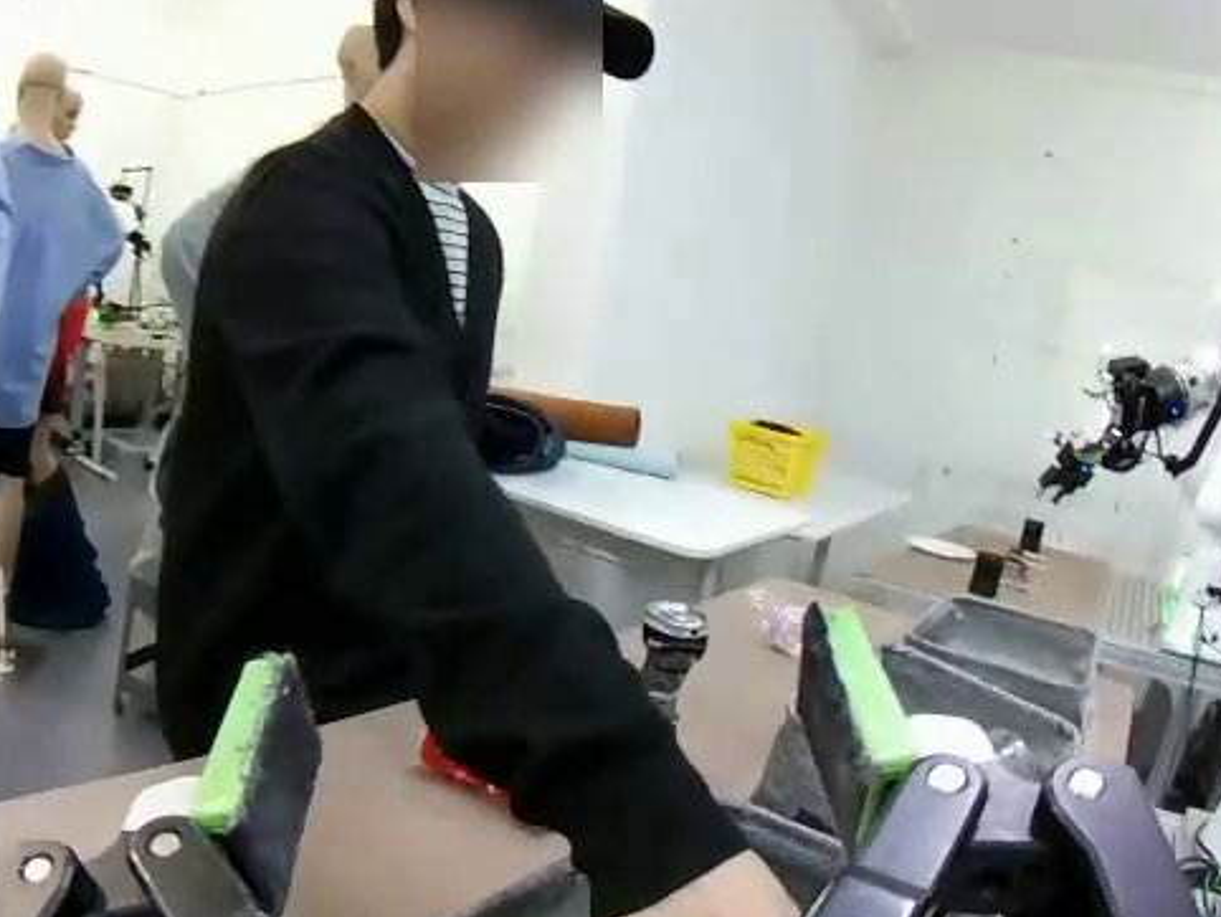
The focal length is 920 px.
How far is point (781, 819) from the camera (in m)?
0.52
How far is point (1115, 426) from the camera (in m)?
0.97
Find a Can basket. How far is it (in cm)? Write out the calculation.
Location: (773, 452)
Edge pixels: (730, 459), (819, 459)
Span in the image = 819 - 730 = 89 px
Physical span ~ 25.7 cm
Distance = focal length * physical span / span in the image = 920 * 25.7 / 89 = 265.7 cm
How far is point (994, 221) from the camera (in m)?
2.85
